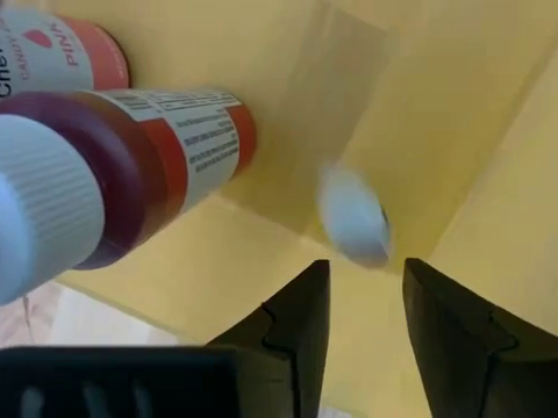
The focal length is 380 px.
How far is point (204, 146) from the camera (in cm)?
10.2
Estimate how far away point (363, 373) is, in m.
0.173
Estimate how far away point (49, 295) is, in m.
0.173
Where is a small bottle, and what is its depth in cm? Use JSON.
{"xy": [93, 163], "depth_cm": 7.0}
